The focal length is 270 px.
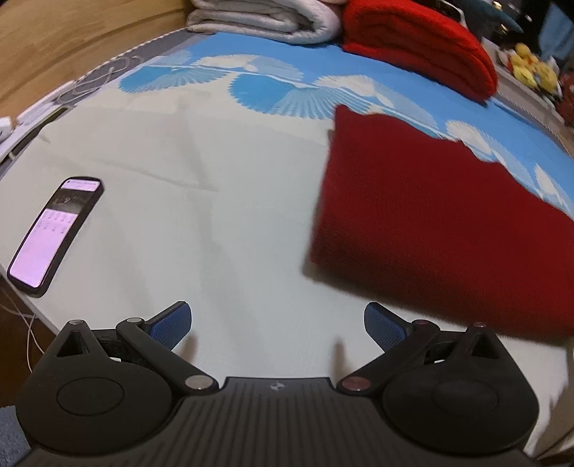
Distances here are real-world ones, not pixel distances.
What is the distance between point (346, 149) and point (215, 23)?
865mm

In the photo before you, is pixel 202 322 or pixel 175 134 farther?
pixel 175 134

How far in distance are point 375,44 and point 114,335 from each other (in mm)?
952

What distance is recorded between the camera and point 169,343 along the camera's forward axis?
0.108 metres

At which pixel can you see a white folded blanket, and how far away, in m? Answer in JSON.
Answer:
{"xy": [265, 18], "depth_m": 0.656}

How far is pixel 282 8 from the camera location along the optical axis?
616 millimetres

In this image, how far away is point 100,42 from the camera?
492 millimetres

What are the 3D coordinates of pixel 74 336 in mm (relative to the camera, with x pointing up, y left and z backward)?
(-36, 76, -73)

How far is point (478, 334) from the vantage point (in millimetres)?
74

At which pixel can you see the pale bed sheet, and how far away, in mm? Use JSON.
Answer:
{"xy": [215, 201], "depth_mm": 273}

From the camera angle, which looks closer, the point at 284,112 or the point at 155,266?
the point at 155,266

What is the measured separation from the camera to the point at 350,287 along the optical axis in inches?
8.99

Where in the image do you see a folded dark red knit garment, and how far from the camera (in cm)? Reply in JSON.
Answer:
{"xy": [448, 222], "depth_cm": 22.2}

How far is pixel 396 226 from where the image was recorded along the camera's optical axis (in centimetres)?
21.5

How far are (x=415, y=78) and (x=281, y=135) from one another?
626 mm

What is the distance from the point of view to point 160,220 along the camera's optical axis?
254 millimetres

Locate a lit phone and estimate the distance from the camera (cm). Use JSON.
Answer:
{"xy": [53, 234], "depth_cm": 22.0}

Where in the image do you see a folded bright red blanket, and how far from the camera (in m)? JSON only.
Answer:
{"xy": [419, 43], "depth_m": 0.583}

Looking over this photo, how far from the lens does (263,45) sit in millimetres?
647

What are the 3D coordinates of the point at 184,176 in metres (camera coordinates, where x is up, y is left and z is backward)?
(0.073, 0.111, -0.292)

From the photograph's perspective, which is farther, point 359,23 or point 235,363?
point 359,23

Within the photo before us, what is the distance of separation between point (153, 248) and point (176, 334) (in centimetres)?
14.3
